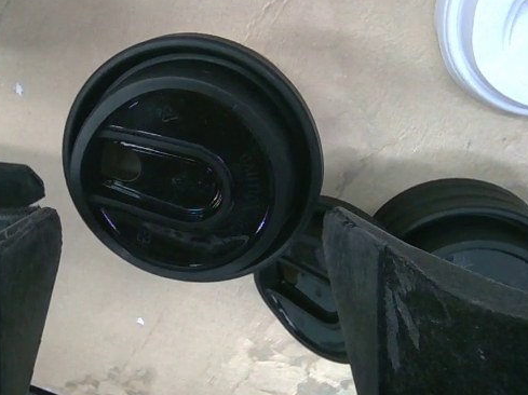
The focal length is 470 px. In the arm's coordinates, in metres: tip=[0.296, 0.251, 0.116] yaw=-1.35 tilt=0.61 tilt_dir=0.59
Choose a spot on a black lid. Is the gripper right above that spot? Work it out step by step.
Black lid: pixel (192, 146)
Going straight down, the gripper lands at: (192, 215)
Offset right in the image ≈ 0.000 m
Offset up in the image ≈ 0.024 m
Image right, in the arm's axes = (cos(yaw), sin(yaw)) = (cos(-1.35), sin(-1.35)) = (0.219, -0.976)
Image up, in the arm's axes = (-sin(yaw), cos(yaw)) = (0.976, 0.219)
Move = offset right · image right + offset up · image up = 0.000 · (0.219, -0.976) + 0.024 · (0.976, 0.219) = (0.023, 0.005) m
Goal = tip + move = (0.296, 0.251) + (0.023, 0.005) = (0.319, 0.256) m
Length of the move = √(0.023² + 0.005²) = 0.024 m
Lined up (within 0.02 m)? 0.024 ≥ 0.02, so no
